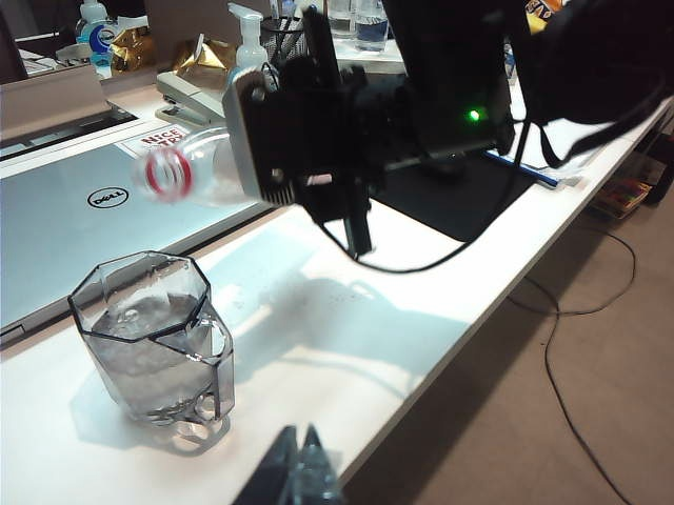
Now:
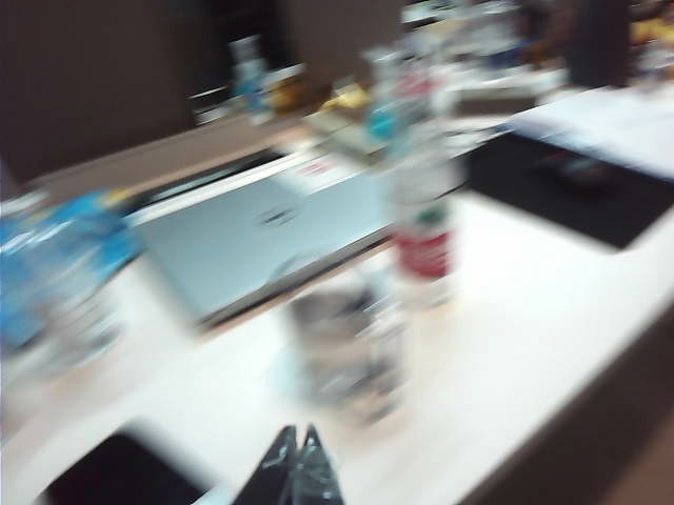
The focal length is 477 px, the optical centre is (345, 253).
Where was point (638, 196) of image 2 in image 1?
[493, 184]
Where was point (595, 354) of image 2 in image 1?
[442, 351]
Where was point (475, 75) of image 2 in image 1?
[350, 44]
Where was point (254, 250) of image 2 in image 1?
[78, 239]
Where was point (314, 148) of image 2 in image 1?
[168, 113]
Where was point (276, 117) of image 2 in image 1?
[125, 72]
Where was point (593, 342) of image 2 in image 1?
[441, 338]
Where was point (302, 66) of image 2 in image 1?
[151, 18]
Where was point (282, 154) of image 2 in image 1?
[129, 117]
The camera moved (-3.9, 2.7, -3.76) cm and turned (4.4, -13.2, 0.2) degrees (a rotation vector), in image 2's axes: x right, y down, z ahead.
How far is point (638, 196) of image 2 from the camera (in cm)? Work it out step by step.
In image 1: (493, 184)
Lens distortion: small
Without the rotation = (493, 184) rotated by (-4.4, 13.2, -0.2) degrees = (623, 215)
Shift in y = 215 - 196 = 19 px
Pixels from centre = 215 - 253 = -38 px
Depth = (focal length * move down - pixels from centre * move ahead) / shift = (477 * 2.7 - (-38) * (-3.76)) / 19 = (1287.9 - 142.88) / 19 = 1145.02 / 19 = 60.3 cm
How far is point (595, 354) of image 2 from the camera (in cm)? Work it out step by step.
In image 1: (442, 351)
Lens distortion: small
Without the rotation = (442, 351) rotated by (-4.4, 13.2, -0.2) degrees = (568, 399)
Shift in y = 399 - 354 = 45 px
Pixels from centre = 399 - 253 = 146 px
Depth = (focal length * move down - pixels from centre * move ahead) / shift = (477 * 2.7 - 146 * (-3.76)) / 45 = (1287.9 - (-548.96)) / 45 = 1836.86 / 45 = 40.8 cm
